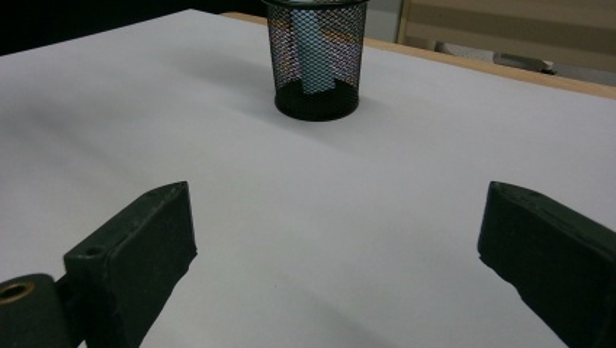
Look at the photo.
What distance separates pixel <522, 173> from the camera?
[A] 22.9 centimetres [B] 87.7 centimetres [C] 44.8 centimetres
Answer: A
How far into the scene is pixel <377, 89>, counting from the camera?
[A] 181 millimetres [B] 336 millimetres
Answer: B
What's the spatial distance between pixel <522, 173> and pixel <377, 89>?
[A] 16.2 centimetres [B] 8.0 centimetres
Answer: A
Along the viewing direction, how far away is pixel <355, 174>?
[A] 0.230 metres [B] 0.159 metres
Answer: A
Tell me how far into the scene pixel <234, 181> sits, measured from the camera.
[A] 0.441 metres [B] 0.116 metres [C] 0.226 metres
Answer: C
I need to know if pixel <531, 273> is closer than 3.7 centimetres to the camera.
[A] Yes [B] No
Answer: B
